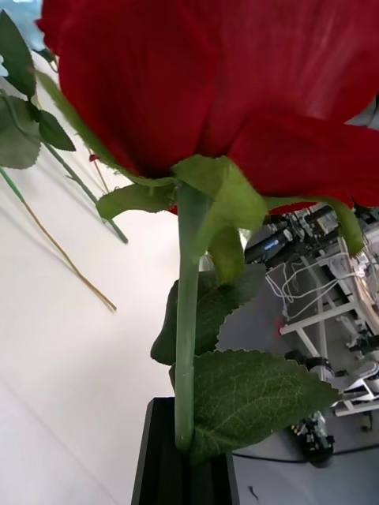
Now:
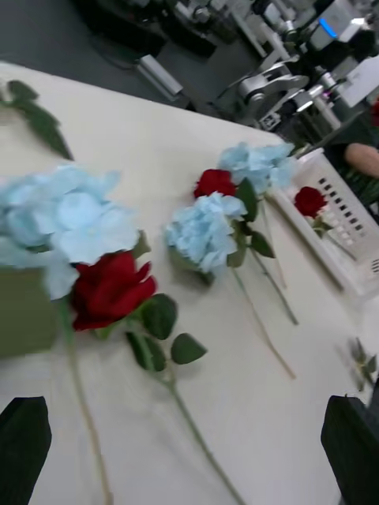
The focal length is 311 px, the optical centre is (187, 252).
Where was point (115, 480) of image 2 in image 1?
out of view
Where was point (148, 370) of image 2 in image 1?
out of view
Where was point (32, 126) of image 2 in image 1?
out of view
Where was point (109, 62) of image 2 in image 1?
out of view
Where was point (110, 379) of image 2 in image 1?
out of view
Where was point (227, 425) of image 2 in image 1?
out of view
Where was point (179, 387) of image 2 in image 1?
out of view
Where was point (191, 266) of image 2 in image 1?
out of view
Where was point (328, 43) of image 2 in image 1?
out of view
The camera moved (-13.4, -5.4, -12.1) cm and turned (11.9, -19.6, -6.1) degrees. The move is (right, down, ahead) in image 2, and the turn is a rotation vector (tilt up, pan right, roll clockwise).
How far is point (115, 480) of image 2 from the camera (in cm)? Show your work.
Match in image 1: out of view, so can't triangulate
Depth ≈ 25.3 cm
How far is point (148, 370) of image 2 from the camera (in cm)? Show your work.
Match in image 1: out of view, so can't triangulate
Depth ≈ 32.2 cm
